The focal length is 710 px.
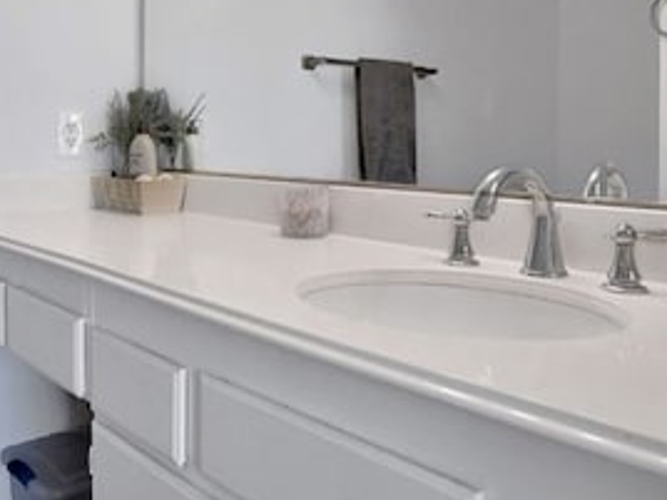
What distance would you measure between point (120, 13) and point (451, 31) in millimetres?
997

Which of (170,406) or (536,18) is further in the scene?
(536,18)

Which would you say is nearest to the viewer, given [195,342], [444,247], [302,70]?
[195,342]

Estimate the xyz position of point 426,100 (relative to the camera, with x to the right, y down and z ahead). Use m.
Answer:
(0.17, -0.28, 1.33)

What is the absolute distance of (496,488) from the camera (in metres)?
0.61

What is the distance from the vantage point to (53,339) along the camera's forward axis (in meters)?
1.20

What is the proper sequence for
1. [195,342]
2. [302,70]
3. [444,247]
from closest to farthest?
[195,342] < [444,247] < [302,70]

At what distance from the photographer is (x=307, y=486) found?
762mm

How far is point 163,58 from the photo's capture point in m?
1.83

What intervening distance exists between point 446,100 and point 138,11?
1.01 meters

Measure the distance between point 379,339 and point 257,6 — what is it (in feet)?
3.87

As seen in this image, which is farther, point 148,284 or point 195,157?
point 195,157

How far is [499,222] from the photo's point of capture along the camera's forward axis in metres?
1.16

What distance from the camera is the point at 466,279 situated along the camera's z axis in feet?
3.46

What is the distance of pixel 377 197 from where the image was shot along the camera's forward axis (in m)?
1.36

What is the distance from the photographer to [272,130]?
5.45 feet

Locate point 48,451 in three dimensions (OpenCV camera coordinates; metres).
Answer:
(-0.70, 0.48, 1.77)

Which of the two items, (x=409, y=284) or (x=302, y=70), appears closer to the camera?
(x=409, y=284)

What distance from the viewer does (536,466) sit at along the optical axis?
585mm

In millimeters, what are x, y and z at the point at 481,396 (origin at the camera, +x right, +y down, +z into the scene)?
(113, 110, 596)

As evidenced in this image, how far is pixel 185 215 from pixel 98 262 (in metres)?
0.68

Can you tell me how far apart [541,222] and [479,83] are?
12.7 inches

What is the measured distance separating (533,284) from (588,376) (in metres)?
0.38
